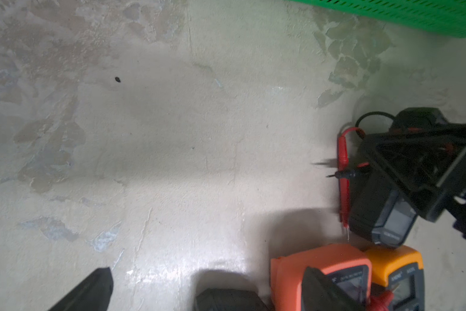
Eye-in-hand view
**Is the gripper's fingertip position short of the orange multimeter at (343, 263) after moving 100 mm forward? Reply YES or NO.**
NO.

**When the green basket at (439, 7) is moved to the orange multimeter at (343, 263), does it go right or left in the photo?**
left

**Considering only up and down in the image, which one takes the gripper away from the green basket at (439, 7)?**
down

